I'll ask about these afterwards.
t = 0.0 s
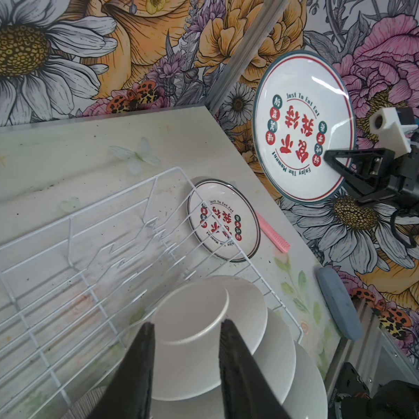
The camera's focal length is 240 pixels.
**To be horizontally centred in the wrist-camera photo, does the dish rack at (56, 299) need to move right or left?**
right

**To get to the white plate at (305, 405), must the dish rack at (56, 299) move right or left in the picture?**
right

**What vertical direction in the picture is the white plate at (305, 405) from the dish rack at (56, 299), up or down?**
down

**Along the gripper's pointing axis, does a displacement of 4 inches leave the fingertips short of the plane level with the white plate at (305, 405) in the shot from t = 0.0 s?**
no

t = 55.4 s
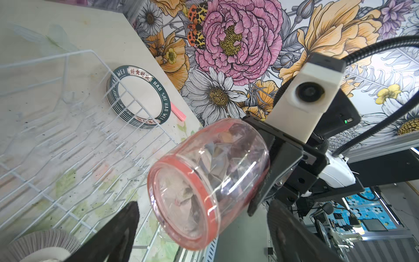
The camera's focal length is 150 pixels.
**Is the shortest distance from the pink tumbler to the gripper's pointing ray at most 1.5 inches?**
yes

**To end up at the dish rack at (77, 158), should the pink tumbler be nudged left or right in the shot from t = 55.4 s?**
left

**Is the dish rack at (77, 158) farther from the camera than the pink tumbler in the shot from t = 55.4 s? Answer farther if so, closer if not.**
farther

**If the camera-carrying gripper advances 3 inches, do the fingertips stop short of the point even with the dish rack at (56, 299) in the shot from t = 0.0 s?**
yes

